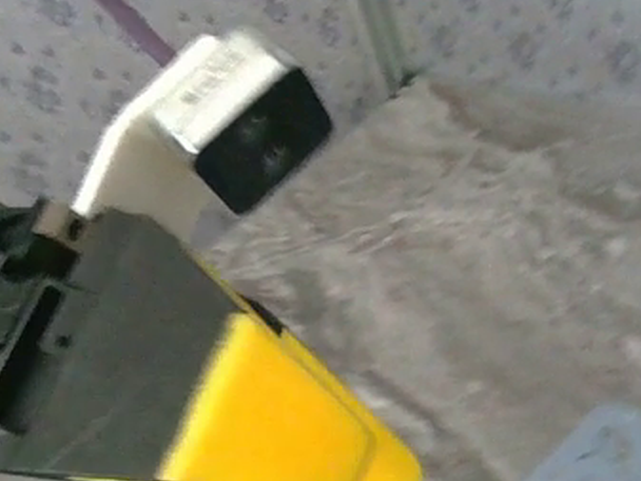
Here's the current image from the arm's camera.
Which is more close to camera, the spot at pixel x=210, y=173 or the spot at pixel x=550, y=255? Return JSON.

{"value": "spot at pixel x=210, y=173"}

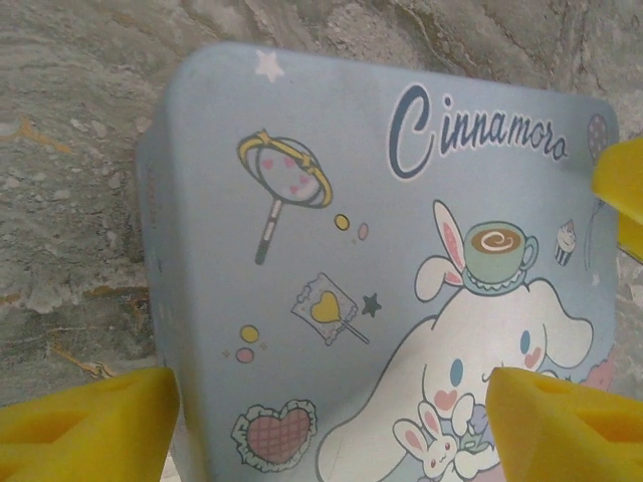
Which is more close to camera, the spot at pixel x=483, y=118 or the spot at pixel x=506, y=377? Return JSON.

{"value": "spot at pixel x=506, y=377"}

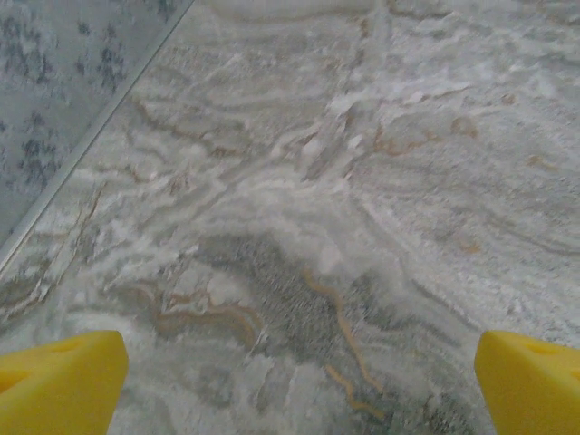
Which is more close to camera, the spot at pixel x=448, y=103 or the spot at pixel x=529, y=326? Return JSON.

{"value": "spot at pixel x=529, y=326"}

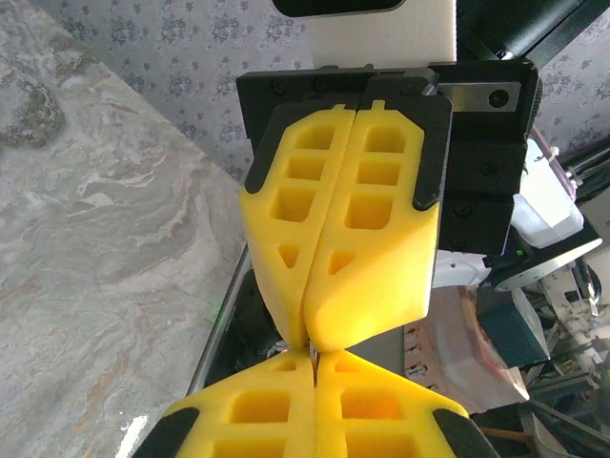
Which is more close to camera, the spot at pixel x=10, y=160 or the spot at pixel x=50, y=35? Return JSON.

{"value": "spot at pixel x=10, y=160"}

